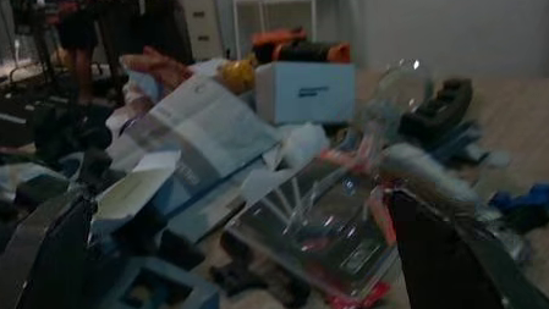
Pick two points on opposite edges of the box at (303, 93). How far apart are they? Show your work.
Physical size ~ 11.6 cm
Endpoints: (256, 93), (355, 93)
Apparent size = 355 - 256 = 99 px
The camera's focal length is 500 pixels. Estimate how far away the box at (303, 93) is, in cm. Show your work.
Distance from the camera = focal length * physical size / apparent size = 500 * 11.6 / 99 = 58.6 cm
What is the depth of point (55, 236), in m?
0.09
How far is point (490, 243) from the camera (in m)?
0.08
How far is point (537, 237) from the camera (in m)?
0.36
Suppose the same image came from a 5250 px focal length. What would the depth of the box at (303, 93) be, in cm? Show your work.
Distance from the camera = focal length * physical size / apparent size = 5250 * 11.6 / 99 = 615.2 cm
